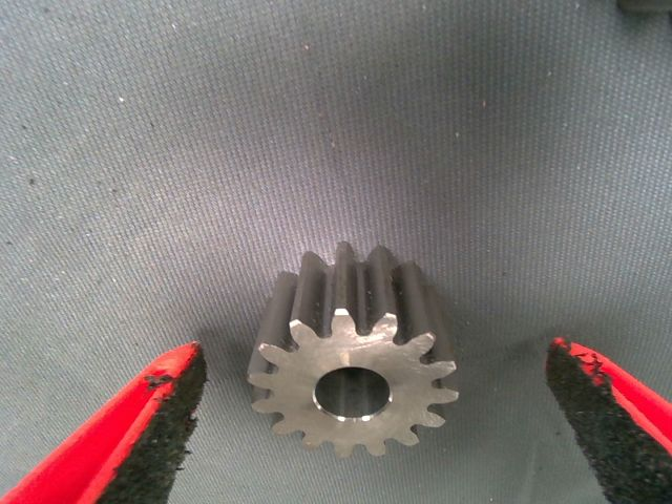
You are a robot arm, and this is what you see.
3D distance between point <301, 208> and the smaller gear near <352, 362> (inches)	1.4
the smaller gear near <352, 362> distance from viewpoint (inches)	3.1
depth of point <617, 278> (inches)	4.0
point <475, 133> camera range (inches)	3.3
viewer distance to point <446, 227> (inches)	3.7
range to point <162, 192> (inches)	3.4
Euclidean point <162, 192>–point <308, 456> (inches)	3.9
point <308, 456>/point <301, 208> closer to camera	point <301, 208>
